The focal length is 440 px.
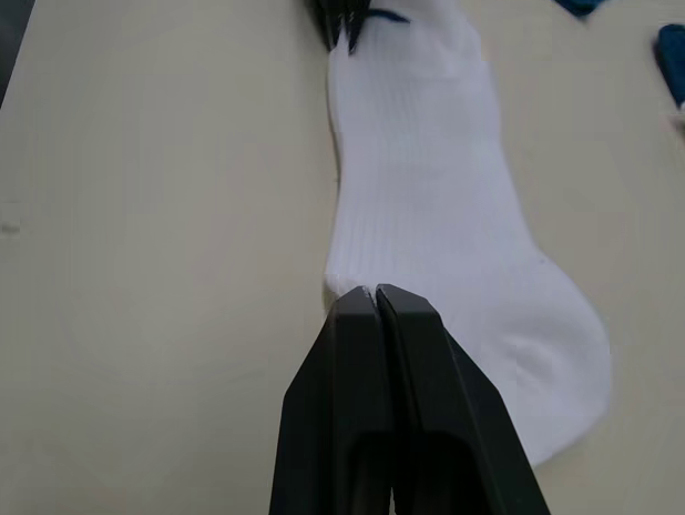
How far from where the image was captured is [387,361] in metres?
0.069

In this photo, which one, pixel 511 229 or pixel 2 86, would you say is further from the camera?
pixel 511 229

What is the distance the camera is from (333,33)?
178 mm

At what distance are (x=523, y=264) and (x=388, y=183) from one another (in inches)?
2.18

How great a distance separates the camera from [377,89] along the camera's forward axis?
0.575 ft

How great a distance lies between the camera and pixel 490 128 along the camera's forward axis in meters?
0.189

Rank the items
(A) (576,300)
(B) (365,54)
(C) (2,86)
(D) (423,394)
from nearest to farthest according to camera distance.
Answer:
(D) (423,394) < (C) (2,86) < (A) (576,300) < (B) (365,54)

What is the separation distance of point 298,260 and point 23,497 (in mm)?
83

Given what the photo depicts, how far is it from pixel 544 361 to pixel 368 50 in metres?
0.139

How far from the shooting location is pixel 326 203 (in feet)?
0.470

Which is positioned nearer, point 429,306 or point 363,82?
point 429,306

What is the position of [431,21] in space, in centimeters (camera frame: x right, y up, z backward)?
(4.2, 11.0, -20.1)

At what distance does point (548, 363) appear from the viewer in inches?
5.33

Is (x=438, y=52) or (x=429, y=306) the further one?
(x=438, y=52)

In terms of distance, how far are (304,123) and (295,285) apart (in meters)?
0.064

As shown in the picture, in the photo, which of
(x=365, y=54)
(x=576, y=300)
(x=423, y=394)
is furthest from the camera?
(x=365, y=54)

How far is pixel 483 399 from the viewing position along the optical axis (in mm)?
64

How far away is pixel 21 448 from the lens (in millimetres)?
92

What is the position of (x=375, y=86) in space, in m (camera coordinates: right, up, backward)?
(0.013, 0.070, -0.176)

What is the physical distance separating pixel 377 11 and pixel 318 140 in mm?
83

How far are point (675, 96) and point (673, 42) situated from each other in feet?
0.149

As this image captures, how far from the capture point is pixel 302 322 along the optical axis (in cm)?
12.2

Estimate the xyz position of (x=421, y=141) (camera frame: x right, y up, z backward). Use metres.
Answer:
(0.031, 0.045, -0.169)
